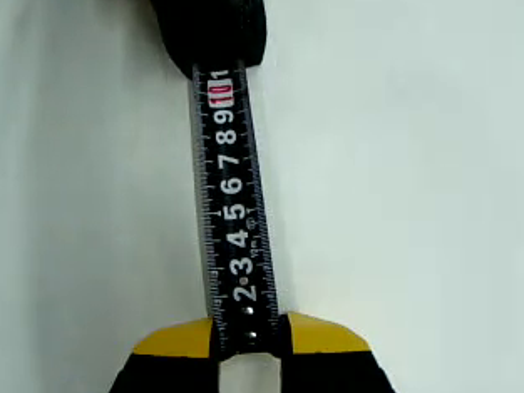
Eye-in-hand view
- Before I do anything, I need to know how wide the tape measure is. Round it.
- 2 cm
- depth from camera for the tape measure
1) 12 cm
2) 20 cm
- 1) 12 cm
